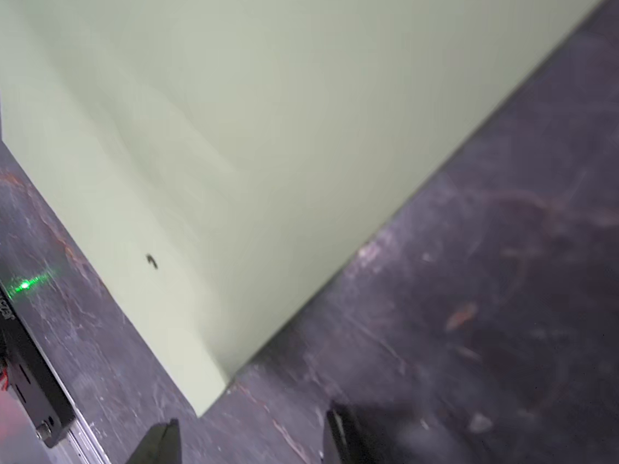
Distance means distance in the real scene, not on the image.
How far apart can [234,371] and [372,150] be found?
0.254ft

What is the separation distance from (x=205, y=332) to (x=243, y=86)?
73 mm

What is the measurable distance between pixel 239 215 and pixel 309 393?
49 millimetres

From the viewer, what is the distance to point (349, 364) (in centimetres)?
9.0

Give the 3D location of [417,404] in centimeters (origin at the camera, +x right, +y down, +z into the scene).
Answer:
(2.3, 3.5, 8.4)

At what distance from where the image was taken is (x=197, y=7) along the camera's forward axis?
2.97 inches

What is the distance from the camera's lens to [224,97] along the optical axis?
0.261 feet

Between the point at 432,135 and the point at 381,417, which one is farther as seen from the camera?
the point at 381,417

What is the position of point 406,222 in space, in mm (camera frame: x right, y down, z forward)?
(18, -2, 74)

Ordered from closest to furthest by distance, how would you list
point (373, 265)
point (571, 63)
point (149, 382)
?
1. point (571, 63)
2. point (373, 265)
3. point (149, 382)

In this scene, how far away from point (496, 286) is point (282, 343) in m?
0.053

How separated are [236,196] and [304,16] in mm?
39

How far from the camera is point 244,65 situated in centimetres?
7.5

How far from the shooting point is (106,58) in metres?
0.092

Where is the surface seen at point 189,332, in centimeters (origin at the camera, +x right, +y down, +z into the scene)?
(-4.1, 3.2, 11.8)

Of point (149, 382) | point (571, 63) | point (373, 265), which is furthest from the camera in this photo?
point (149, 382)

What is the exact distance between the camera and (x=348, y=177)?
76 millimetres

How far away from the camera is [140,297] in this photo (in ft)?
0.416

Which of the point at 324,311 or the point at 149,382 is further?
the point at 149,382

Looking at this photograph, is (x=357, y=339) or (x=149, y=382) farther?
(x=149, y=382)

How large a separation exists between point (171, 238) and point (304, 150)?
0.173 ft

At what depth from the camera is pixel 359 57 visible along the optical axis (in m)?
0.067

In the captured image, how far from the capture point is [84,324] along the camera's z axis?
6.44 inches
